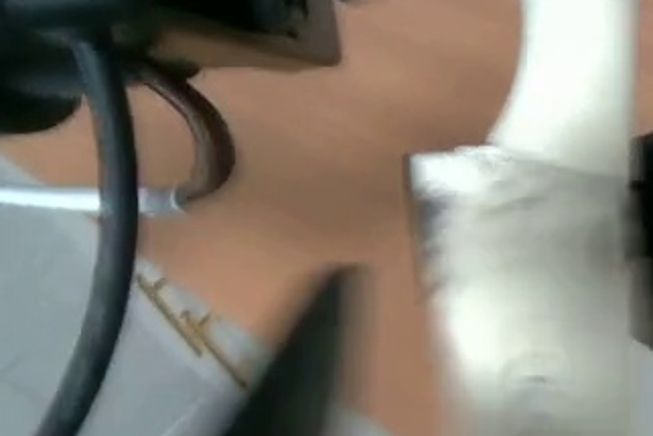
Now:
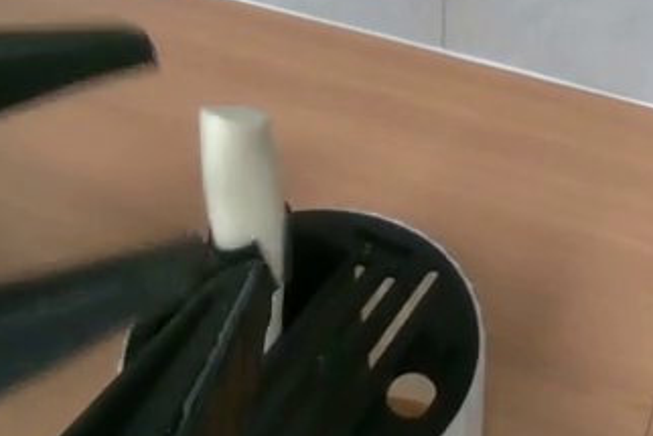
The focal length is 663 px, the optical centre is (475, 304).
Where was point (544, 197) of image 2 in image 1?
out of view
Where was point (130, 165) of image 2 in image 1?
[452, 109]
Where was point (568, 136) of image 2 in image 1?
out of view
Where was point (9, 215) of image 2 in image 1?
[352, 146]
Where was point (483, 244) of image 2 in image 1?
out of view
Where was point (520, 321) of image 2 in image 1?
out of view
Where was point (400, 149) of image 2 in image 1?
out of view
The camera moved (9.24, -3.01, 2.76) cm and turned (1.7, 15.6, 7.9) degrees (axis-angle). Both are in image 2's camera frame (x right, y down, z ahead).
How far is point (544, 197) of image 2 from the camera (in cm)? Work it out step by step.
Same point in image 1: out of view, so can't triangulate
Depth by eye: about 58.6 cm
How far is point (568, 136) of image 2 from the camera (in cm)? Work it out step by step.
Same point in image 1: out of view, so can't triangulate
Depth by eye: about 62.5 cm
